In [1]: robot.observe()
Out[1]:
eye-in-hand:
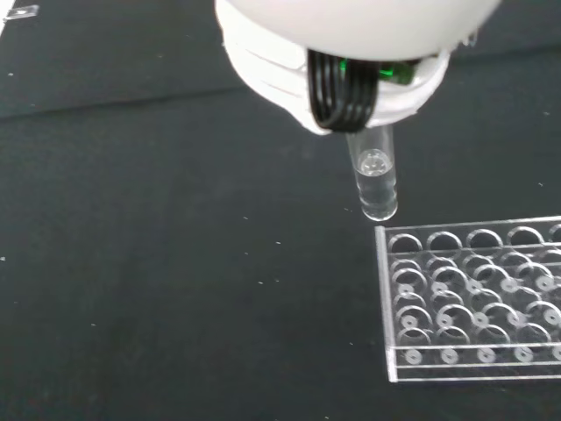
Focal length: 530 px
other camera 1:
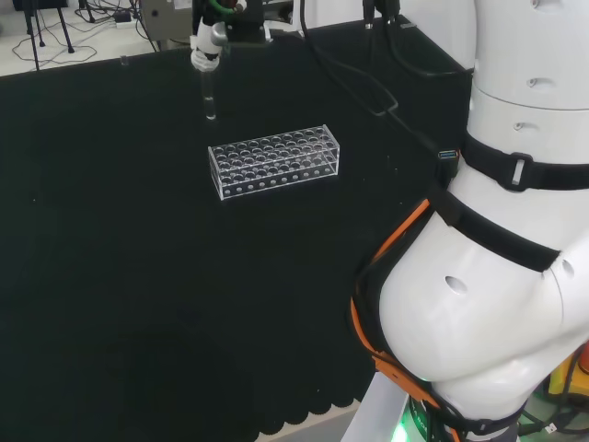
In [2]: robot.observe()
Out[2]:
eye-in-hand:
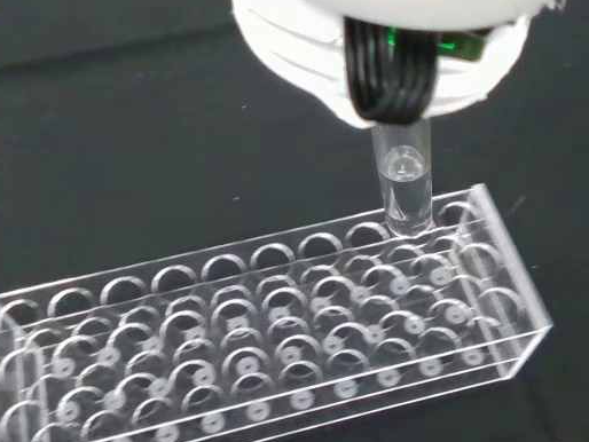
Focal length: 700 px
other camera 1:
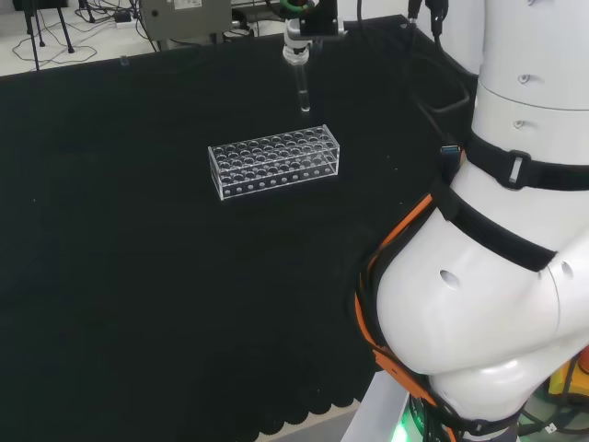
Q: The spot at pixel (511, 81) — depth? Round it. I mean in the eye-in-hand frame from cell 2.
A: 49 cm
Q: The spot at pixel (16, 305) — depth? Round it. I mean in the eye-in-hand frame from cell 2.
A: 40 cm
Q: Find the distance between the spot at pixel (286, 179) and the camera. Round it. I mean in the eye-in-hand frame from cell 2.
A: 45 cm
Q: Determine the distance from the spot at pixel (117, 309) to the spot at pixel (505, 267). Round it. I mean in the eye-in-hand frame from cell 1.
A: 30 cm
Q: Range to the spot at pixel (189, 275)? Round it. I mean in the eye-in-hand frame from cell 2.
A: 41 cm
